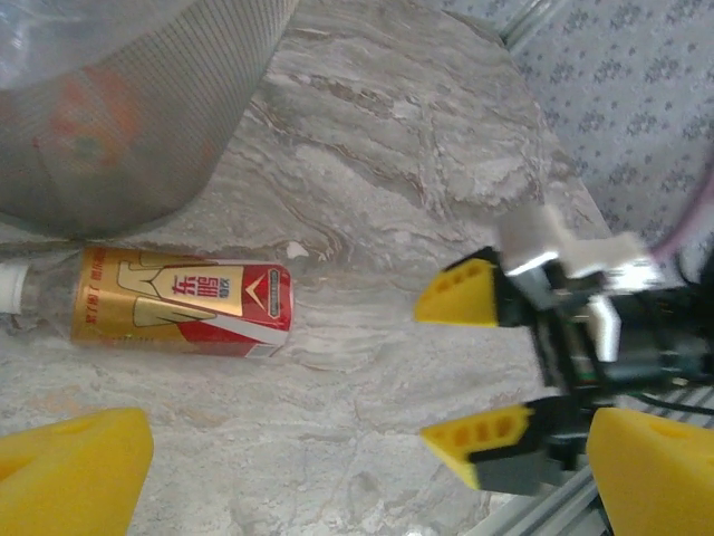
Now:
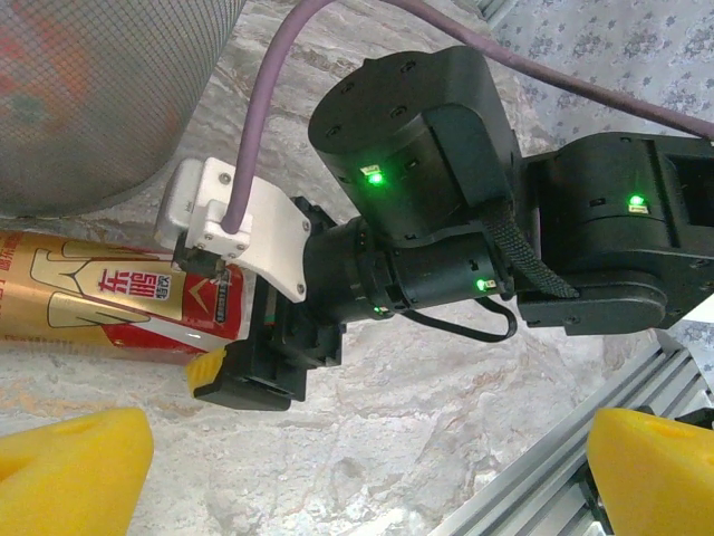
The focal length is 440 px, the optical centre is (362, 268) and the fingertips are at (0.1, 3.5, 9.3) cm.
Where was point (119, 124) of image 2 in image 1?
[162, 158]
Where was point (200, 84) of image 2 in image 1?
[237, 118]
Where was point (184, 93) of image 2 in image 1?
[222, 127]
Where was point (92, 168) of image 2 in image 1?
[136, 196]
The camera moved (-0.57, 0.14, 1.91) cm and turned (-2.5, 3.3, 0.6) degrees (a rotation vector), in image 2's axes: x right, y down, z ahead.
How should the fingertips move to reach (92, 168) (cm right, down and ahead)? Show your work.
Match in image 1: (136, 196)
Lens distortion: small
Corrected for the turn = (136, 196) rotated by (2.5, -3.3, -0.6) degrees = (100, 176)
Parallax in x = 100 − 92 = 8 px, too small to triangulate
Depth by eye ≈ 27.3 cm
Right of the camera ≈ -17.0 cm
Down from the camera ≈ -6.3 cm
Offset = (right, down, depth) − fingertips = (-17.0, -6.3, 27.3) − (0.1, 3.5, 9.3) = (-17.1, -9.8, 18.0) cm
Is that point where the fingertips would close? no
